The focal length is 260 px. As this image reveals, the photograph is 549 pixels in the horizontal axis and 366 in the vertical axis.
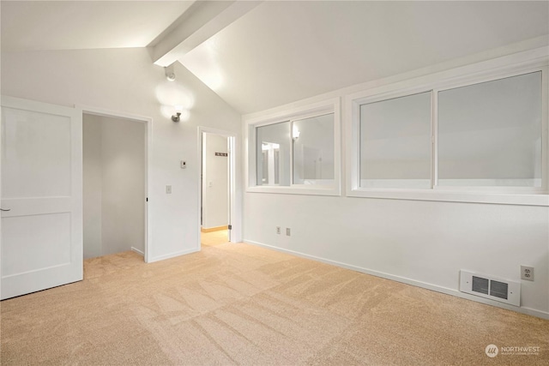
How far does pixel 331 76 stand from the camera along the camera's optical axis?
331 cm

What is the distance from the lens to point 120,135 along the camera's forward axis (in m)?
4.51

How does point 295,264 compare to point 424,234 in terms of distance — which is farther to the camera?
point 295,264

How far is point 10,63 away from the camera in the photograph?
2.58m

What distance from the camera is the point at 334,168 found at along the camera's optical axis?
138 inches

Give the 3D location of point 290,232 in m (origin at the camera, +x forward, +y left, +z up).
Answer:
(4.11, -0.25, -0.78)

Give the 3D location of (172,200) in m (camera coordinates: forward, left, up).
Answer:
(3.92, 1.53, -0.26)

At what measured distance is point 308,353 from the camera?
1.78 metres

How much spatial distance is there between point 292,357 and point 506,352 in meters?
1.47

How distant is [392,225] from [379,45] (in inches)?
78.3

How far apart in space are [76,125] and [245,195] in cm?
267

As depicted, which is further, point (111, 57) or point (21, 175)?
point (111, 57)

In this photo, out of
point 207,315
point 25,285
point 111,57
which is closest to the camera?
point 207,315

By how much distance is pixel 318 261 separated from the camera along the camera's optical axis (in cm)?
374

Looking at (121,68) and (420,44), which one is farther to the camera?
(121,68)

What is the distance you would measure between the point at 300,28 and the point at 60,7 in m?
2.12

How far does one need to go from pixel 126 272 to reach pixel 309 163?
292 cm

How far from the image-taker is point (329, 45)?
115 inches

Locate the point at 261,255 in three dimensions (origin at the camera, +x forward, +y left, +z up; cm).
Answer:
(406, 21, -112)

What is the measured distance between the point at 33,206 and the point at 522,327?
4619mm

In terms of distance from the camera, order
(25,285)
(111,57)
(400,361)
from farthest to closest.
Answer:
(111,57) > (25,285) > (400,361)

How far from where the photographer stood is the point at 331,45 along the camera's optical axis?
2900 millimetres

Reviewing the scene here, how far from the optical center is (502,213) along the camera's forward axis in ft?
7.85
